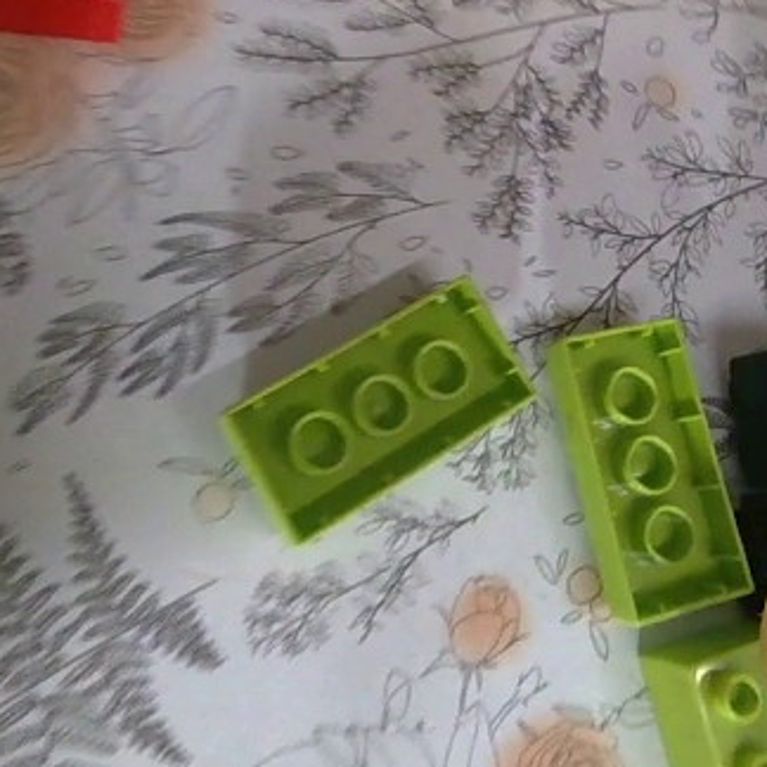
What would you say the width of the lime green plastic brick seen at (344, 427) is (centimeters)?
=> 3.0 cm
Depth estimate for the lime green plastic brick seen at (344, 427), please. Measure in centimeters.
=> 19.3 cm
